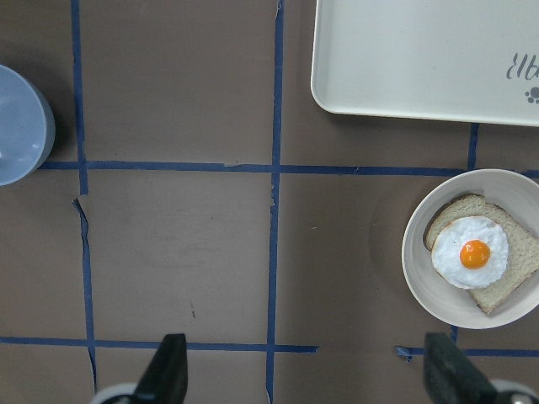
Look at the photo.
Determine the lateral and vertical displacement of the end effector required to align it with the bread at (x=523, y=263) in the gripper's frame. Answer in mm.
right: 293 mm, then down: 51 mm
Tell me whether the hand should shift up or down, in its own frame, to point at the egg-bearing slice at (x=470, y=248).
down
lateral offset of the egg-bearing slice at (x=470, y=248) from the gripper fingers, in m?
right: 0.221 m
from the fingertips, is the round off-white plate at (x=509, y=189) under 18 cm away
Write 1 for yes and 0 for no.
0
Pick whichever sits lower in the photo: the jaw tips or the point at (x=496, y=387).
the point at (x=496, y=387)
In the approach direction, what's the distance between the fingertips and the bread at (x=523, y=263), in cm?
around 31.5 cm
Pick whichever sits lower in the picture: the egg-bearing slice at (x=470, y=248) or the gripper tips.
the gripper tips
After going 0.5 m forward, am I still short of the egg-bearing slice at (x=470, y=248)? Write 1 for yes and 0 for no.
0
